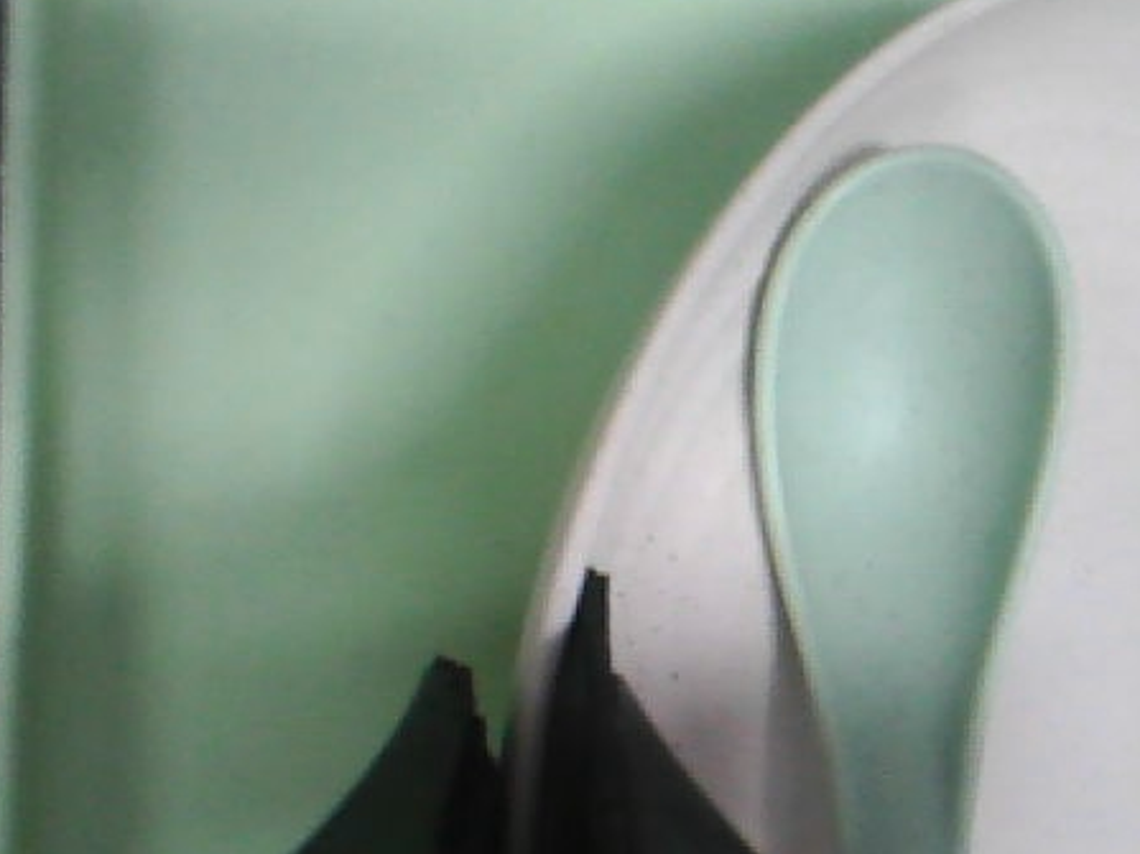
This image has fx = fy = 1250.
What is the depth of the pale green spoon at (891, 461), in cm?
17.5
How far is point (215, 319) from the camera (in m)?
0.153
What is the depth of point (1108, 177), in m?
0.191
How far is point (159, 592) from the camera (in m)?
0.147
